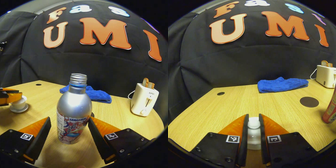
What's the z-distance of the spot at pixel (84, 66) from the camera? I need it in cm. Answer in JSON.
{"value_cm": 55}
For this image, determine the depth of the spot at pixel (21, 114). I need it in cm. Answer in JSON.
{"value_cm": 20}
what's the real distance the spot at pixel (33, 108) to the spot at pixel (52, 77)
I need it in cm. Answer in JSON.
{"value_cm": 45}
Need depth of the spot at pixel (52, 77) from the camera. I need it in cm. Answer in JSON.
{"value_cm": 67}
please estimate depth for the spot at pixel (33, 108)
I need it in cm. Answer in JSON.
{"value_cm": 26}
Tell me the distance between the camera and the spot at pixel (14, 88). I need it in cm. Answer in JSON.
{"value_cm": 42}
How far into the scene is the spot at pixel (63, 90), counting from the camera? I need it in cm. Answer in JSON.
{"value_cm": 50}
